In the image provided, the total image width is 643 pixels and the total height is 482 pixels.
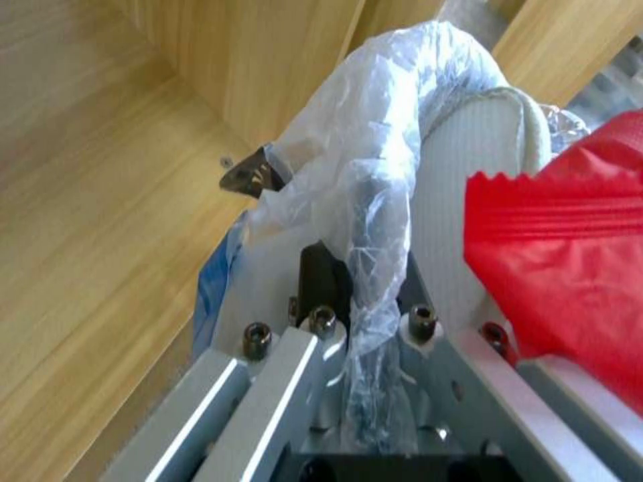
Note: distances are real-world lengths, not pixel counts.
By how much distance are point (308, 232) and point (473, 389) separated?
77mm

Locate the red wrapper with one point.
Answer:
(562, 248)

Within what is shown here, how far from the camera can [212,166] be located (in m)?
0.381

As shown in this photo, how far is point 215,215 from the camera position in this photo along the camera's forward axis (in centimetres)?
35.8

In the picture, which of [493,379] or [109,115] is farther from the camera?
[109,115]

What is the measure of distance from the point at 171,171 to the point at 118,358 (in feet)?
0.520

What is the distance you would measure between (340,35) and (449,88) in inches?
6.24

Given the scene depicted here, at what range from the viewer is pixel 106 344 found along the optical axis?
0.272 m

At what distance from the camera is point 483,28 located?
1.069 meters

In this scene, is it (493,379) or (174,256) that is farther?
(174,256)

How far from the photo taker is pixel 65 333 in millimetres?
265

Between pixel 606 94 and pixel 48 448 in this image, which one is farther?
pixel 606 94

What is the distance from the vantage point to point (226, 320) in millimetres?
147

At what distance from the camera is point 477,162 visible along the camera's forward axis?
0.154m

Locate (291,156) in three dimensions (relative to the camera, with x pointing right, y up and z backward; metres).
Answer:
(-0.014, 0.032, -0.160)

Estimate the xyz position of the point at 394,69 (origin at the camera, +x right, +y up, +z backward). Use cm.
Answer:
(2.9, 5.2, -13.0)

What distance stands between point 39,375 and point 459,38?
1.087 ft

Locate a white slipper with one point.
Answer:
[462, 173]

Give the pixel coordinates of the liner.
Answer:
[362,154]

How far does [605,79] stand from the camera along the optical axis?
3.772 ft
